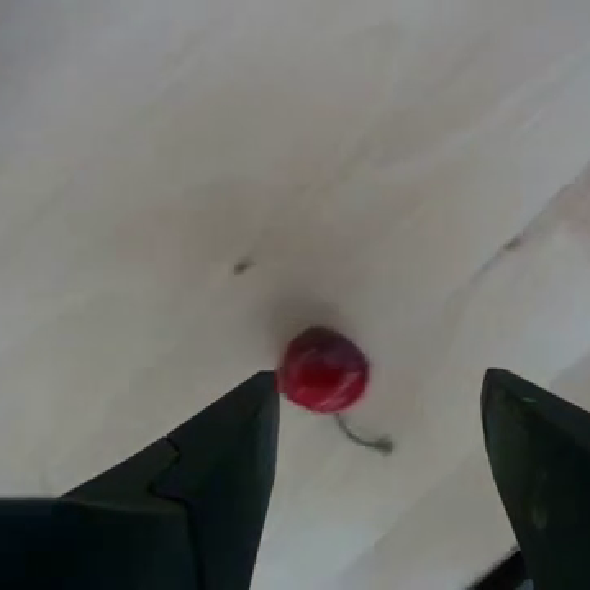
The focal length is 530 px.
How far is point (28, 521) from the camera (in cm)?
3.6
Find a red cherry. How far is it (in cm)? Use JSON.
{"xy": [325, 369], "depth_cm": 14.1}
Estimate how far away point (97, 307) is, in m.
0.144
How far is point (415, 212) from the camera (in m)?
0.149
